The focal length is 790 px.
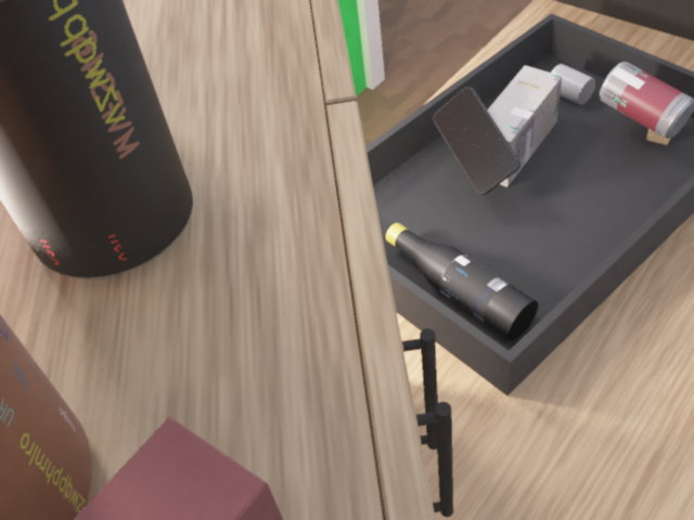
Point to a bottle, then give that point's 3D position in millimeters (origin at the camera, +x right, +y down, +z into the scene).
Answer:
(468, 283), at (157, 30, 1010)

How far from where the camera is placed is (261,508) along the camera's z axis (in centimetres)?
20.4

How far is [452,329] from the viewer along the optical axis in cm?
96.8

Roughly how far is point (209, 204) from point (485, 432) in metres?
0.691

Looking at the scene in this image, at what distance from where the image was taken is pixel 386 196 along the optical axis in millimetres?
1207

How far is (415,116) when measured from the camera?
1212mm

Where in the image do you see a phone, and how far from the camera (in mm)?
[476, 141], 1135 mm

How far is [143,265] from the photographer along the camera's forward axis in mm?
303

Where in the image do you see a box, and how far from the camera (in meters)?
[527, 112], 1.162 meters

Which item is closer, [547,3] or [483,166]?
[483,166]

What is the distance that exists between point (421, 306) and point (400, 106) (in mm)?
1726

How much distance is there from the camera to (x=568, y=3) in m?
1.491

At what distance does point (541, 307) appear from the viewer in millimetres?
1041

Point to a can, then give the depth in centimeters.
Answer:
(646, 100), 113.7 centimeters

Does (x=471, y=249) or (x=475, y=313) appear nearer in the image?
(x=475, y=313)

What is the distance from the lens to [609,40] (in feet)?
4.209

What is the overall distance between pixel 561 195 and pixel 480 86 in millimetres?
248

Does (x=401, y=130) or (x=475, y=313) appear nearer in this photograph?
(x=475, y=313)

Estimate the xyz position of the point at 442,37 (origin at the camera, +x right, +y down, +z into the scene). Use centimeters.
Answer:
(34.8, -80.9, 285.3)

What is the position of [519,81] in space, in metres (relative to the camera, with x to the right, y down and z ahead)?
(0.266, -0.275, 1.210)

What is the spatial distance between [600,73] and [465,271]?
53.5cm
